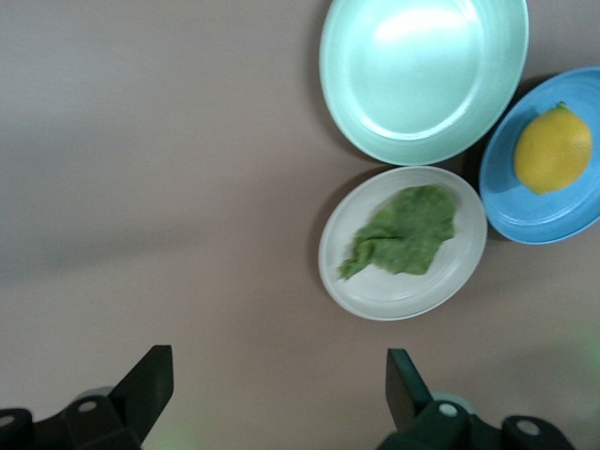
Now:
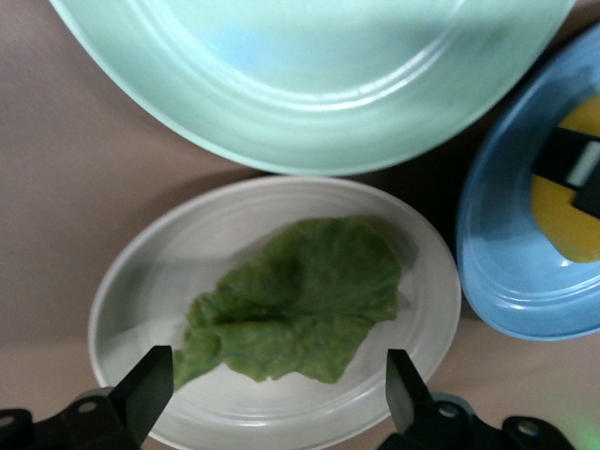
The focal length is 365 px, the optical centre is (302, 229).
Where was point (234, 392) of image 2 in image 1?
[373, 283]
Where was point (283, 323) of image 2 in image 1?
[400, 239]
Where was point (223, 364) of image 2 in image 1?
[372, 262]
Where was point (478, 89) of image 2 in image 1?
[481, 123]
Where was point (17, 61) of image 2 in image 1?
[301, 133]
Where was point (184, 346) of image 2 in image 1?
[353, 254]
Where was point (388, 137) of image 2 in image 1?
[445, 147]
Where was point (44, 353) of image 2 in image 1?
[286, 264]
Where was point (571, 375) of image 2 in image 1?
[565, 278]
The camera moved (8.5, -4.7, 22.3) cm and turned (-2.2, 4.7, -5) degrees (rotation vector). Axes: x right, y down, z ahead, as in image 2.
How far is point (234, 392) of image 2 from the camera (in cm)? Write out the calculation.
Match in image 1: (373, 283)
Lens distortion: small
Without the rotation = (373, 283) rotated by (2.2, -4.7, 5) degrees = (338, 273)
Parallax in y = 273 - 392 = -119 px
Pixels from centre = 273 - 229 = 44 px
Depth = (focal length · move down - pixels from centre · move ahead) / parallax = (365 · (-4.7) - 44 · 22.3) / (-119) = (-1715.5 - 981.2) / (-119) = -2696.7 / (-119) = 22.7 cm
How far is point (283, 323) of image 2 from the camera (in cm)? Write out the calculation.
Match in image 1: (400, 239)
Lens distortion: small
Without the rotation = (400, 239) rotated by (2.2, -4.7, 5) degrees = (368, 232)
Parallax in y = 232 - 323 = -91 px
Pixels from centre = 232 - 229 = 3 px
Depth = (focal length · move down - pixels from centre · move ahead) / parallax = (365 · (-4.7) - 3 · 22.3) / (-91) = (-1715.5 - 66.9) / (-91) = -1782.4 / (-91) = 19.6 cm
